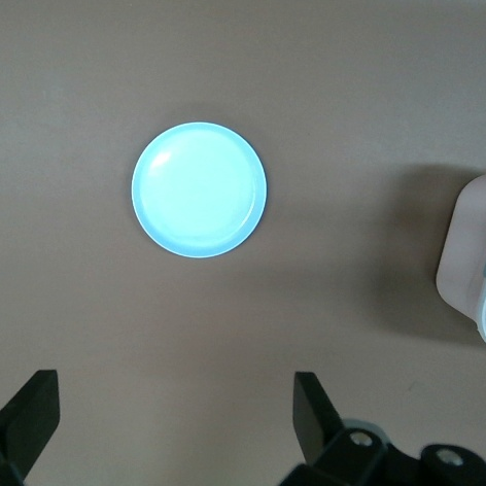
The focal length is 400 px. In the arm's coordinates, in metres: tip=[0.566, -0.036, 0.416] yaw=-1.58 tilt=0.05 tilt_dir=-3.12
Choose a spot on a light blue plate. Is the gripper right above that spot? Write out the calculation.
Light blue plate: at (199, 184)
Spot straight below the gripper: (193, 247)
Gap right in the picture ≈ 0.009 m
Gap up in the picture ≈ 0.088 m
Picture right, in the arm's axes = (cos(yaw), sin(yaw)) = (cos(-1.58), sin(-1.58)) = (-0.009, -1.000)
Picture up, in the arm's axes = (-sin(yaw), cos(yaw)) = (1.000, -0.009)
Move = gap right × picture right + gap up × picture up = 0.009 × (-0.009, -1.000) + 0.088 × (1.000, -0.009) = (0.088, -0.010) m
Goal = tip + move = (0.566, -0.036) + (0.088, -0.010) = (0.654, -0.046) m
Distance to move = √(0.088² + (-0.010)²) = 0.089 m
Lined up (within 0.02 m)? 0.089 ≥ 0.02, so no
